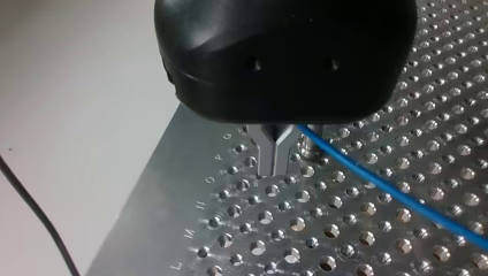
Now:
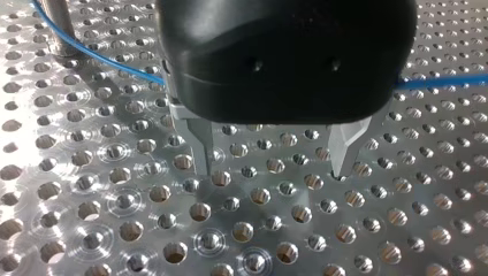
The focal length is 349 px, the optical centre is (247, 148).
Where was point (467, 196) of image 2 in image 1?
out of view
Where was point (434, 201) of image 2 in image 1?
out of view
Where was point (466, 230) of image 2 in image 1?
out of view
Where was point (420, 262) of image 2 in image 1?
out of view
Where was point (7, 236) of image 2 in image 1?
out of view
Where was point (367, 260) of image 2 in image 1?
out of view
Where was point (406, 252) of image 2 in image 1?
out of view
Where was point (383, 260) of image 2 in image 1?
out of view
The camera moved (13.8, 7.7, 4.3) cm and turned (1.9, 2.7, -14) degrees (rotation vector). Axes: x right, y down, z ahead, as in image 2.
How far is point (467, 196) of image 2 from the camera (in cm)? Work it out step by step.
In image 1: out of view, so can't triangulate
Depth ≈ 17.6 cm
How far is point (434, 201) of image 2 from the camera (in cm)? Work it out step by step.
In image 1: out of view, so can't triangulate
Depth ≈ 17.2 cm
